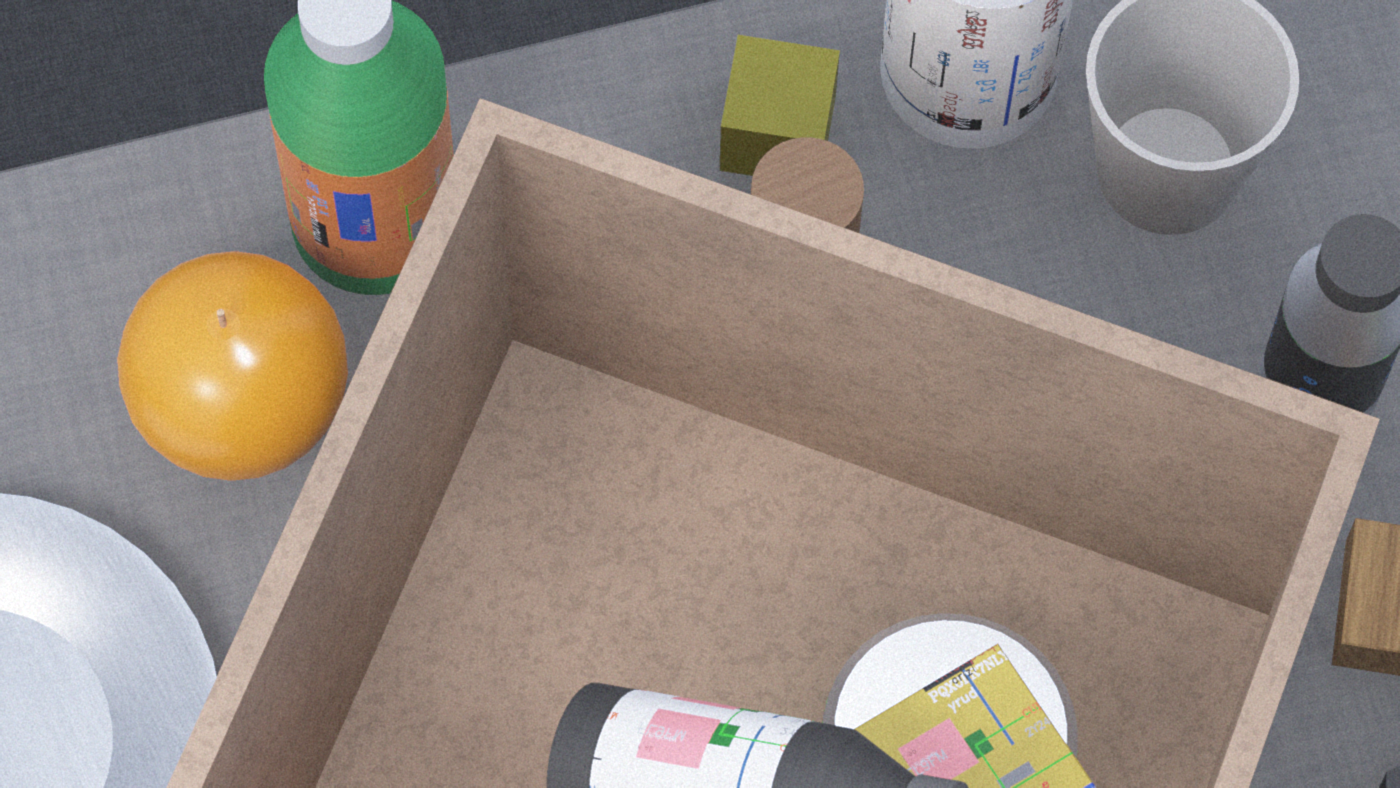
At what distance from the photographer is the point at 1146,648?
1.481m

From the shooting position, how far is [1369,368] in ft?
4.784

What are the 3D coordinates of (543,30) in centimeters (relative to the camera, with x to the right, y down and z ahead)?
(-9.2, -21.3, 253.0)

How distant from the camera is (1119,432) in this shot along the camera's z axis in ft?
4.571

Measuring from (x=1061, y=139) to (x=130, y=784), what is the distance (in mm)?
405

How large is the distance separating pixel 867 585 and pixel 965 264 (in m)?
0.128

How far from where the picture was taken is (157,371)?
145.0 cm

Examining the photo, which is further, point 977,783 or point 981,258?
point 981,258

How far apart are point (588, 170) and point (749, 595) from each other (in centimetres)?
19.2

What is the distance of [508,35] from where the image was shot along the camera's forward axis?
2528 mm

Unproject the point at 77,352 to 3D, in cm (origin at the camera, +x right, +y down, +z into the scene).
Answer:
(-21.9, -1.5, 152.2)

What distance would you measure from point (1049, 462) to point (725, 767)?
197mm

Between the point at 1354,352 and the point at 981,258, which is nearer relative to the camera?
the point at 1354,352

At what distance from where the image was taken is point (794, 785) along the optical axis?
1289mm

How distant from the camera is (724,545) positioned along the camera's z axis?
4.900 feet

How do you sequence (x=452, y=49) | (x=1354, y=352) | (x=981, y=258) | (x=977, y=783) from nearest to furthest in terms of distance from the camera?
(x=977, y=783)
(x=1354, y=352)
(x=981, y=258)
(x=452, y=49)

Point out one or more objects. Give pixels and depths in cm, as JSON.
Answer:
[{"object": "cup", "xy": [1185, 106], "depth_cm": 155.5}]

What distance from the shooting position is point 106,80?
8.251 feet
